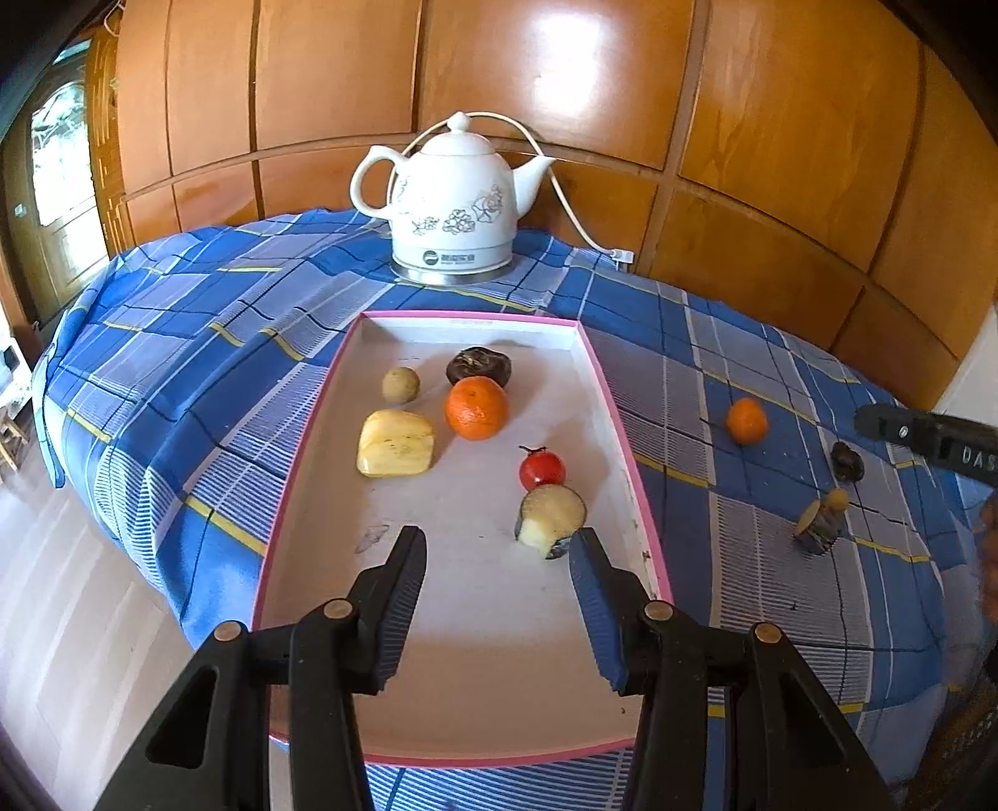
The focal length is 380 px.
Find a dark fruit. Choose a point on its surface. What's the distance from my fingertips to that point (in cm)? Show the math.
Where the fingertips would meet: pixel (495, 535), depth ≈ 13.1 cm
Dark fruit: pixel (479, 367), depth ≈ 26.1 cm
Forward = object depth − fingertip depth = 26.1 − 13.1 = 13.0 cm
Right of the fingertips ≈ -1.1 cm
Down from the fingertips ≈ -8.2 cm
Total distance = √(forward² + right² + down²) = √(13.0² + (-1.1)² + (-8.2)²) = 15.4 cm
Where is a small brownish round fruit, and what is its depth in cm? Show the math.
Position in the image: (400, 384)
Edges: (382, 386), (420, 386)
Apparent size = 420 − 382 = 38 px
Real size ≈ 2.6 cm
Depth = focal length × real size ÷ apparent size = 380 × 2.6 ÷ 38 = 26.0 cm
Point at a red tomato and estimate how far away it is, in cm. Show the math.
Position in the image: (541, 470)
Edges: (519, 468), (565, 468)
Apparent size = 565 − 519 = 46 px
Real size ≈ 2.6 cm
Depth = focal length × real size ÷ apparent size = 380 × 2.6 ÷ 46 = 21.5 cm
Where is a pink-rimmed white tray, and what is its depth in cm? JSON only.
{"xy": [567, 405], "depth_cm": 27.6}
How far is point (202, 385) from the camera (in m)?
0.225
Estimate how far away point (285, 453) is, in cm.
22.4
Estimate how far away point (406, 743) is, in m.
0.123
